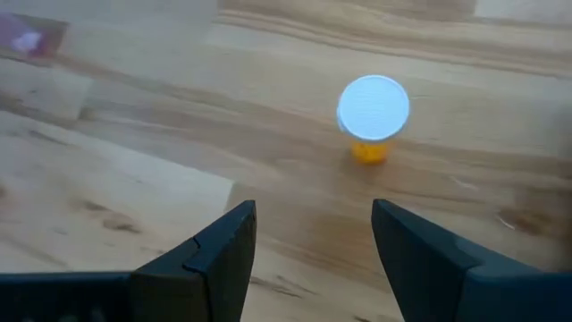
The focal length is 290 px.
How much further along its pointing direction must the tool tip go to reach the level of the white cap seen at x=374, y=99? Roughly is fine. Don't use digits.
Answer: Two centimetres
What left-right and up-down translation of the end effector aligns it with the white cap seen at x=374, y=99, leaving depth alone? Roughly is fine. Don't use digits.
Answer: Right by two centimetres and up by four centimetres
